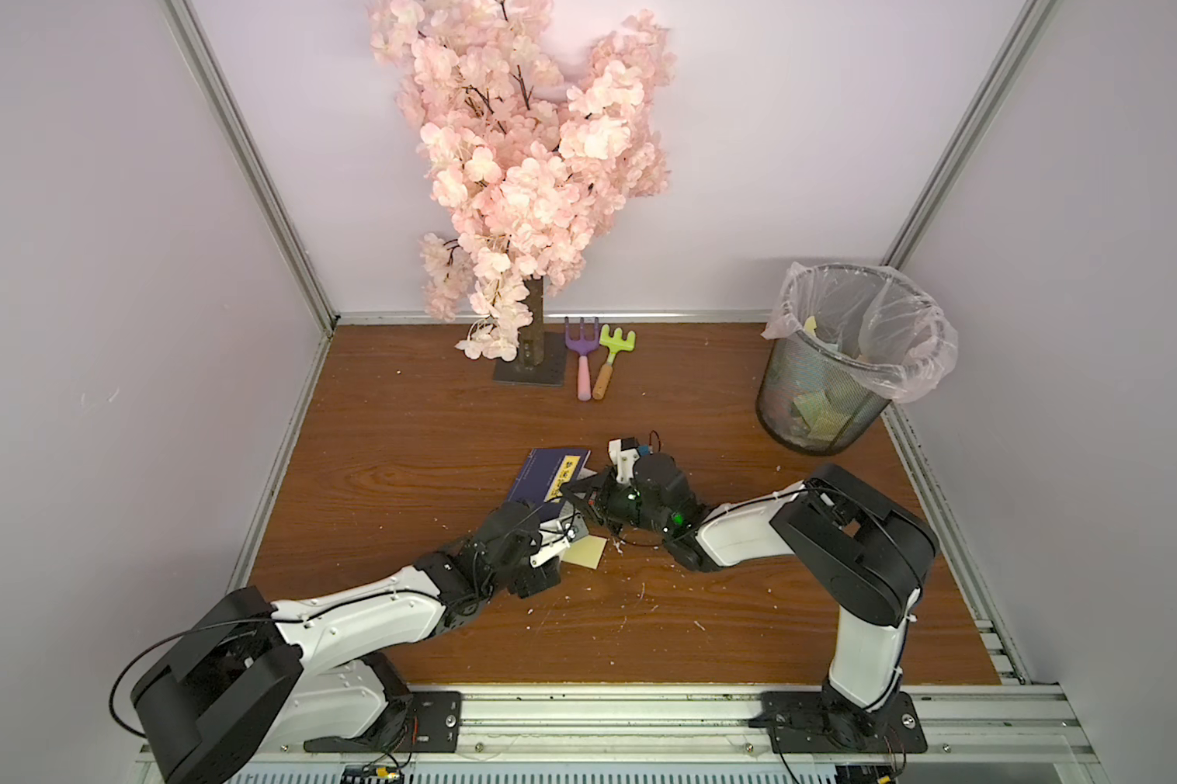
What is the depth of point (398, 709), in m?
0.662
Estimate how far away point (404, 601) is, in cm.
56.7
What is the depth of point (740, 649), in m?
0.815
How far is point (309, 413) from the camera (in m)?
1.090
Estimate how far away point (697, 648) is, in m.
0.813
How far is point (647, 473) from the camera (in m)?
0.745
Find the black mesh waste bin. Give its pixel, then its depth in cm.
(810, 399), 94.1 cm
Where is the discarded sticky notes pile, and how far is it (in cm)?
(825, 422), 91.7 cm
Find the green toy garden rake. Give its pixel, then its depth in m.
(613, 345), 1.187 m
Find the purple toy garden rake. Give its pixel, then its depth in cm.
(582, 345), 118.7 cm
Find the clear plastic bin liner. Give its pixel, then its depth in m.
(878, 326), 0.949 m
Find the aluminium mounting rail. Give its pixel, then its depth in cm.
(511, 747), 74.0 cm
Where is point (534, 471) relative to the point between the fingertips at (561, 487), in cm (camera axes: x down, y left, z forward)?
-1.1, 4.7, 7.5
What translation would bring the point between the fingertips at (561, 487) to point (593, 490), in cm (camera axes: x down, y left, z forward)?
-1.5, -4.6, -9.0
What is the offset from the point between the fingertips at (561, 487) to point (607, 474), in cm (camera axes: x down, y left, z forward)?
-3.4, -6.8, -7.5
